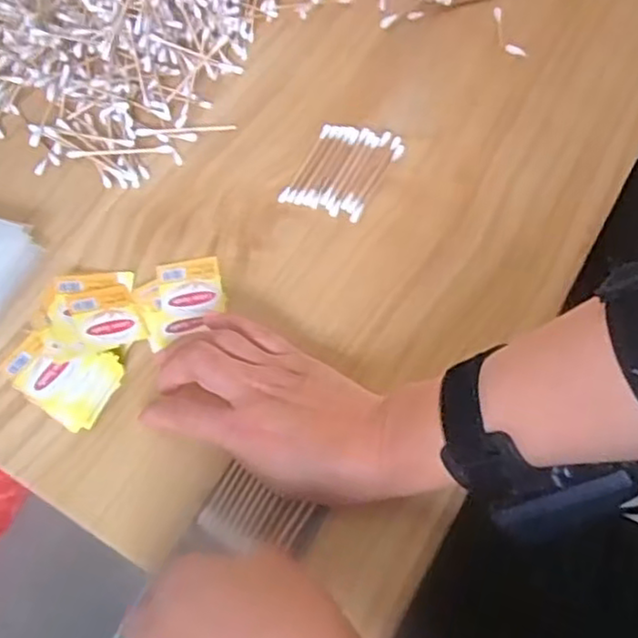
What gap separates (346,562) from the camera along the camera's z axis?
13.33 inches

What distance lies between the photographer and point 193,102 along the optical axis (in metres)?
0.49

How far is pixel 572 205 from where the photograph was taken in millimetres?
445

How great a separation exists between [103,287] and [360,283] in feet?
0.54

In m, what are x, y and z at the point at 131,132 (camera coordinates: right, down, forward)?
(-0.133, -0.132, 0.474)

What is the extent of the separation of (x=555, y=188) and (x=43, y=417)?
1.167 feet

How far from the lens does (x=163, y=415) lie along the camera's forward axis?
357 millimetres

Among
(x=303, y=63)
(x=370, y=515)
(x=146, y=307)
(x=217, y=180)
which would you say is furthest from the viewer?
(x=303, y=63)

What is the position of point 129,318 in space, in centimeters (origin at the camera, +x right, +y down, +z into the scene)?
(-11.7, -0.1, 41.0)

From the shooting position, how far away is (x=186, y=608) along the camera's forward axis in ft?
0.87

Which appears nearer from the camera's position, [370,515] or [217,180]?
[370,515]

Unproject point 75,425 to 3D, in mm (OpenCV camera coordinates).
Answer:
(-140, 61, 381)

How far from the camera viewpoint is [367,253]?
43.7 cm

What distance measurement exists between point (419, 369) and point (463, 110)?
0.20 m

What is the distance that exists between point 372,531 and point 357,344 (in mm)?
114

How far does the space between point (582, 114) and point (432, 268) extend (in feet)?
0.56

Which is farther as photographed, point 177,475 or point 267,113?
point 267,113

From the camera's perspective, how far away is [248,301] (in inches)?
16.53

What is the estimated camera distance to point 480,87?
1.637 ft

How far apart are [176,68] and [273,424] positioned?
0.31 m

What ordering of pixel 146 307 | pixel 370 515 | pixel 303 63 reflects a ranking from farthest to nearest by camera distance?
pixel 303 63
pixel 146 307
pixel 370 515

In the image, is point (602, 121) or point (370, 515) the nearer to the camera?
point (370, 515)

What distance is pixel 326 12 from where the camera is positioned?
53.3 cm
